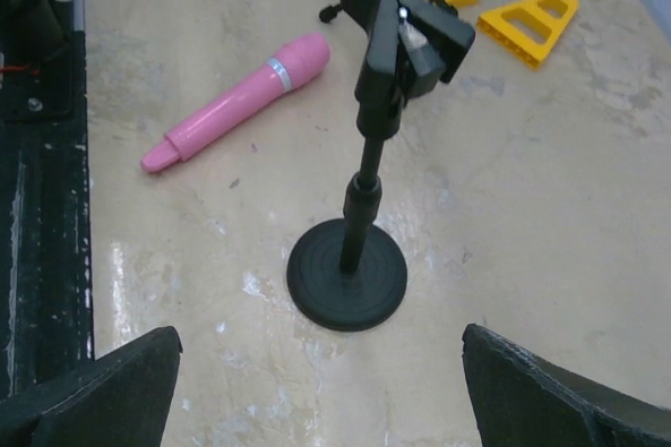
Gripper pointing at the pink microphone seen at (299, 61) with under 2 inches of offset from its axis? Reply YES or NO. NO
